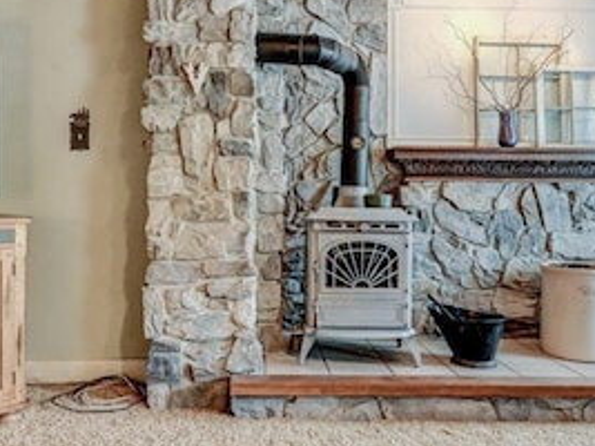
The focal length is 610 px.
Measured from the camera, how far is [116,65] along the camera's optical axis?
295 cm

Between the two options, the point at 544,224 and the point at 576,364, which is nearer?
the point at 576,364

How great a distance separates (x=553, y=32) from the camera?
142 inches

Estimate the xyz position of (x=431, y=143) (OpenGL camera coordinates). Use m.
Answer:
(0.78, 0.47, -3.58)

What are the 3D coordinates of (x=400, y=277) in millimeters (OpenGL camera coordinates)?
(477, -249, -2892)

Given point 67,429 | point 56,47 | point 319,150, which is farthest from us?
point 319,150

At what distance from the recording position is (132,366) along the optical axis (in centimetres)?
304

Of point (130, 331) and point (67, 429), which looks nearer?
point (67, 429)

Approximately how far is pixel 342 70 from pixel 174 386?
1.80 meters

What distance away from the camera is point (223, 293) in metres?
2.69

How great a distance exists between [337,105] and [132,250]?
1.40 metres

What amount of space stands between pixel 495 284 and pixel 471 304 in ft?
0.61

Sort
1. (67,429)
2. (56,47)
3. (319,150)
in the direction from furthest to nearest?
(319,150)
(56,47)
(67,429)

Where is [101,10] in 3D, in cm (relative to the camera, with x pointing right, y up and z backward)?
(-98, 106, -295)

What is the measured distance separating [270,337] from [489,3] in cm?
231

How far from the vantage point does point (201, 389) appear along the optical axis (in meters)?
2.70

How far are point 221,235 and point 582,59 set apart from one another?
96.7 inches

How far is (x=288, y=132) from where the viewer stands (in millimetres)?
3462

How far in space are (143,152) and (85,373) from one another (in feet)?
3.68

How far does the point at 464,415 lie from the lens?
8.71ft

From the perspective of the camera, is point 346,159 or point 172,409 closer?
point 172,409

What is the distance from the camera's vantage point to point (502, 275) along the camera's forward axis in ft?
11.8

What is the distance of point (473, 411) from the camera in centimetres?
266
